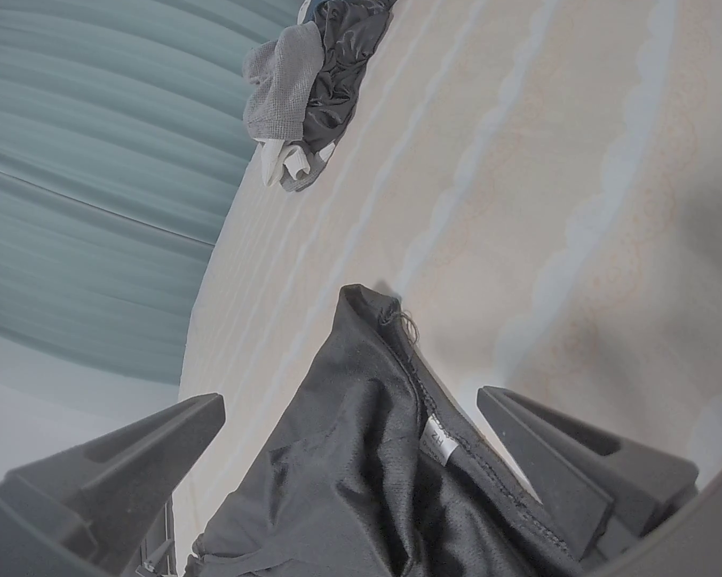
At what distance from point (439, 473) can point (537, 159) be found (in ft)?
0.48

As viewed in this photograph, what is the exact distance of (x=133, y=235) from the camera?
1365 mm

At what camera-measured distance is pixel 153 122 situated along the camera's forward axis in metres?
1.05

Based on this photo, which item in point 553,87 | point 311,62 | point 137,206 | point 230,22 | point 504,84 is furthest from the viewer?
point 137,206

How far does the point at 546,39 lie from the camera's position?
104 millimetres

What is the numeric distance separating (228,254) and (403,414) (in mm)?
813

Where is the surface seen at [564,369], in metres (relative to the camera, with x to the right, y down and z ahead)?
(0.074, 0.031, 0.087)

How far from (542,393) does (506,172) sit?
102mm

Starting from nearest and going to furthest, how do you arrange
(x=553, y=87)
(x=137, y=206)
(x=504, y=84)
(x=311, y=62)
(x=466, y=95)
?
(x=553, y=87) < (x=504, y=84) < (x=466, y=95) < (x=311, y=62) < (x=137, y=206)

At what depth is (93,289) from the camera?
1425 mm

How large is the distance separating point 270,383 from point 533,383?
26.3cm

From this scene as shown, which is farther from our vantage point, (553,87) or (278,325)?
(278,325)

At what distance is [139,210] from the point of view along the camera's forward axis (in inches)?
50.99

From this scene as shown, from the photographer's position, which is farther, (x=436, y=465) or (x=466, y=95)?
(x=466, y=95)

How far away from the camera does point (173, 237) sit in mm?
1482

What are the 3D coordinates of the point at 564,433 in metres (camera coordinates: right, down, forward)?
(0.054, 0.039, 0.060)

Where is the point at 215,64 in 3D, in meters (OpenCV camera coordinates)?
(-0.721, -1.105, 1.003)

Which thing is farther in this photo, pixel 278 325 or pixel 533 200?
pixel 278 325

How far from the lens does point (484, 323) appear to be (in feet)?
0.39

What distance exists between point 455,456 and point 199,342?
3.174 feet

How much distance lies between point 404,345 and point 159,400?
285.1cm

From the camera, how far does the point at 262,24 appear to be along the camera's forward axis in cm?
95.8

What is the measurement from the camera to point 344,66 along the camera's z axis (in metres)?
0.30
